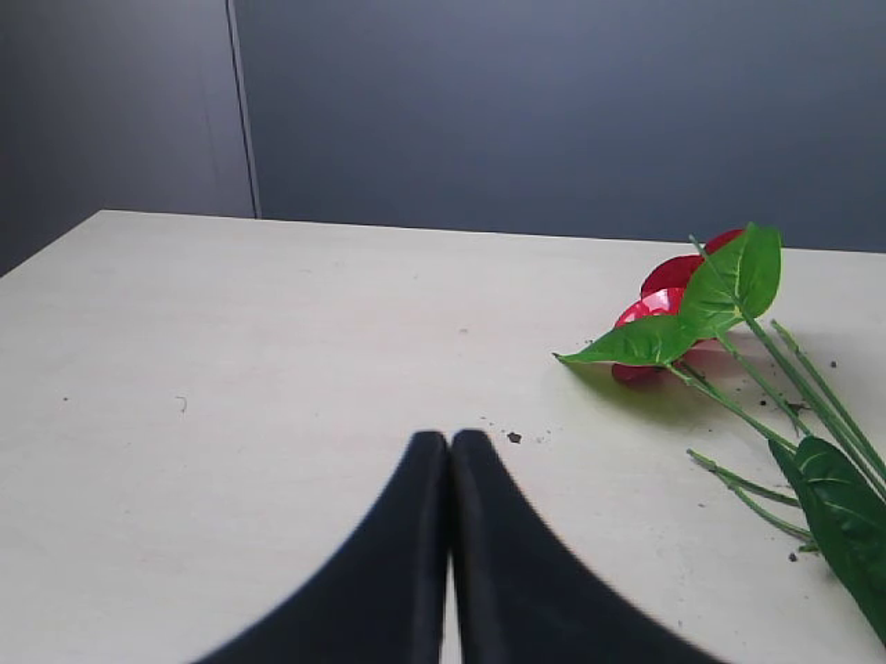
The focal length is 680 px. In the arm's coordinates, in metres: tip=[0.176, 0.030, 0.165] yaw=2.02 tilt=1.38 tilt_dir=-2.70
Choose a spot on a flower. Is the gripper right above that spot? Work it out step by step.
Flower: at (670, 296)
Spot straight below the gripper: below the image
Gap right in the image ≈ 0.167 m
Gap up in the image ≈ 0.324 m
Image right, in the arm's axes = (cos(yaw), sin(yaw)) = (cos(2.02), sin(2.02)) = (-0.434, 0.901)
Image up, in the arm's axes = (-sin(yaw), cos(yaw)) = (-0.901, -0.434)
Move = gap right · image right + gap up · image up = 0.167 · (-0.434, 0.901) + 0.324 · (-0.901, -0.434) = (-0.364, 0.010) m
Target = tip + move = (0.176, 0.030) + (-0.364, 0.010) = (-0.188, 0.040) m
Length of the move = √((-0.364)² + 0.010²) = 0.364 m
Lined up (within 0.02 m)? 0.364 ≥ 0.02, so no
